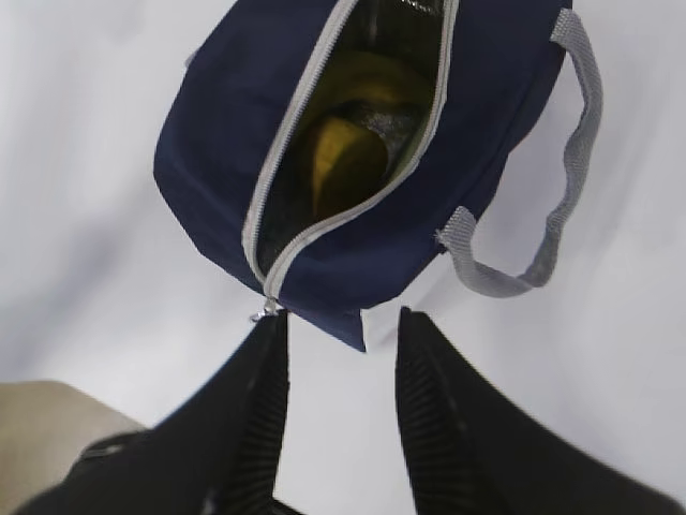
the surface at (346, 344) depth (from camera): 17 inches
the surface at (402, 297) depth value: 17 inches
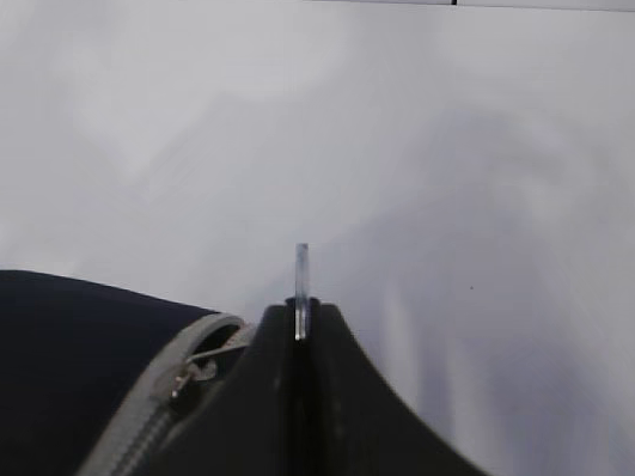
the surface at (420, 60) depth (from camera): 15 inches
the surface at (18, 127) depth value: 16 inches
